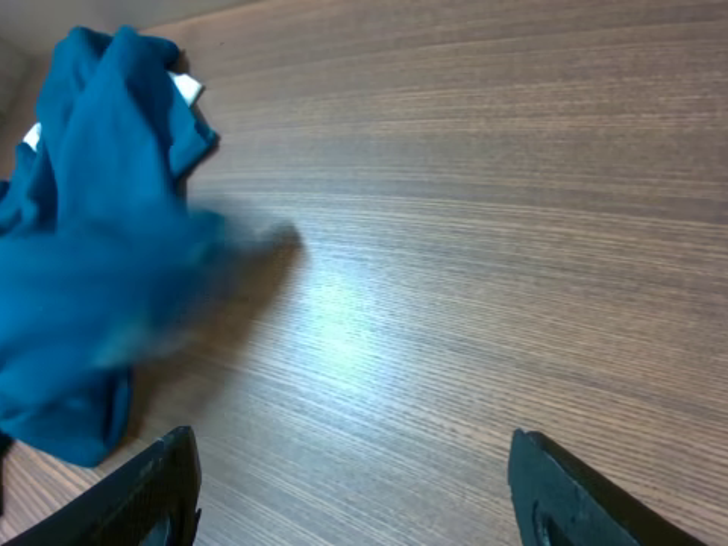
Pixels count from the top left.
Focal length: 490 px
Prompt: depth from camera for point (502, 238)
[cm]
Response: 31

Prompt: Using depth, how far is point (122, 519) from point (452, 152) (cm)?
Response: 33

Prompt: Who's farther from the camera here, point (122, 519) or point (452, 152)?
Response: point (452, 152)

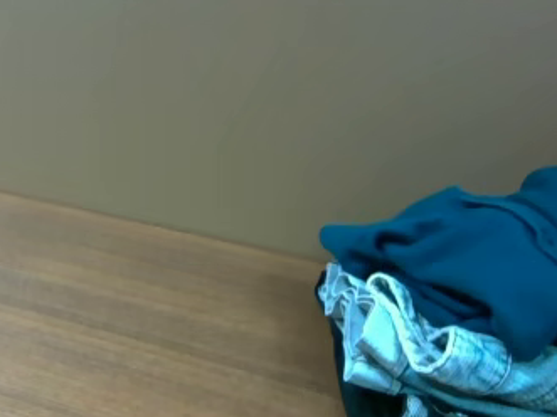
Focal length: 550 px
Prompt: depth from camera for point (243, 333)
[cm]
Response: 47

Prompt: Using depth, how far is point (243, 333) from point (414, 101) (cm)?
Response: 28

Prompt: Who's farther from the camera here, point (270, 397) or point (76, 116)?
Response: point (76, 116)

